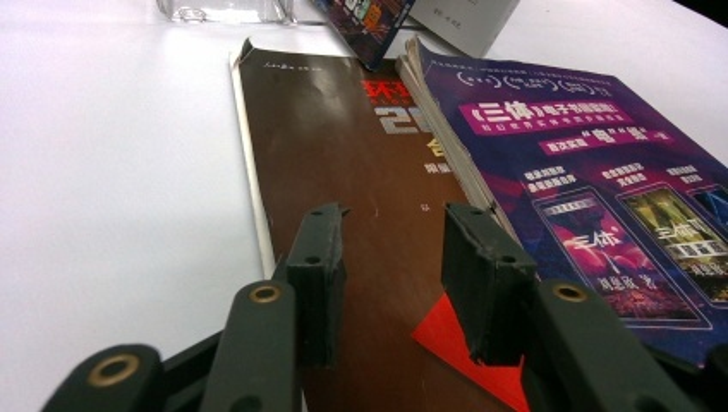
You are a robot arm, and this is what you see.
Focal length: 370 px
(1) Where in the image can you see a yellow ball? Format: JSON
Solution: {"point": null}
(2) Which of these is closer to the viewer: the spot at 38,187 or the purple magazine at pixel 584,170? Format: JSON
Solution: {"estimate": "spot at 38,187"}
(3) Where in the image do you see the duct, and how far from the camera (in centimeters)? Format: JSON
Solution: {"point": null, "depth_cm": null}
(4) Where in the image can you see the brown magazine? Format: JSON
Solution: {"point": [335, 145]}
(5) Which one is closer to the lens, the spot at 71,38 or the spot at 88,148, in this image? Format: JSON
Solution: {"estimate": "spot at 88,148"}
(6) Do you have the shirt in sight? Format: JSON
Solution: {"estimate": false}
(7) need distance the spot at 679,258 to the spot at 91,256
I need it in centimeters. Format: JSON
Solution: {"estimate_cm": 22.5}
